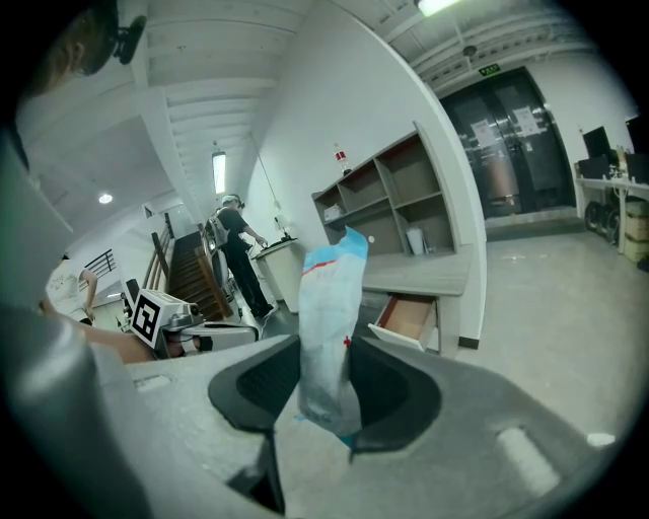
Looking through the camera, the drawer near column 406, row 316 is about 55.3 cm away.
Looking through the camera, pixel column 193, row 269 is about 295.3 cm away.
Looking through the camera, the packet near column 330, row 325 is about 9.4 cm away.
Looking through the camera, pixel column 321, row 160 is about 110.6 cm away.
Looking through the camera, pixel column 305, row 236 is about 174.8 cm away.
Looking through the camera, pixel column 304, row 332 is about 9.7 cm away.
